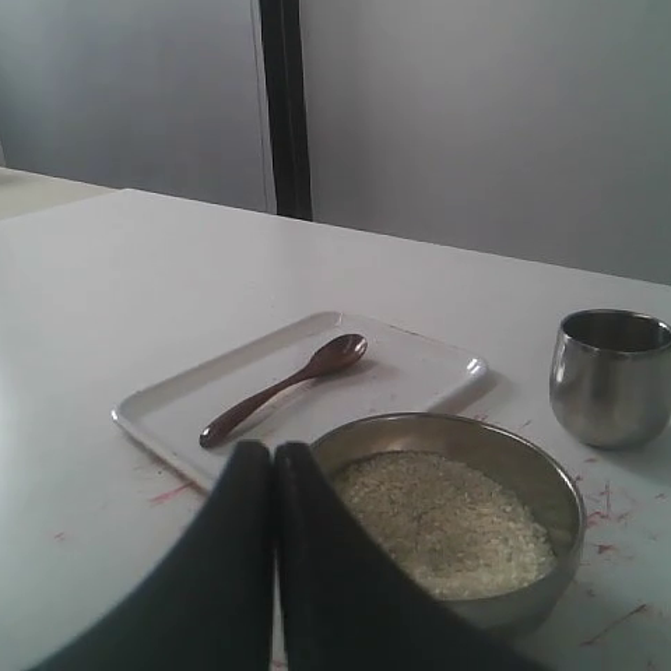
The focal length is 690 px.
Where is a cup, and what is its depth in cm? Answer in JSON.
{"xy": [614, 375], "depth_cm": 43.6}
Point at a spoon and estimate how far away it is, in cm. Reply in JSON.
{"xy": [288, 383], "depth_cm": 55.1}
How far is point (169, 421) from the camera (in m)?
0.528
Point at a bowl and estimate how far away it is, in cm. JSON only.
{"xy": [545, 484], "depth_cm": 34.3}
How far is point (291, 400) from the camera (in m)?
0.542
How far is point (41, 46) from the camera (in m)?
2.030
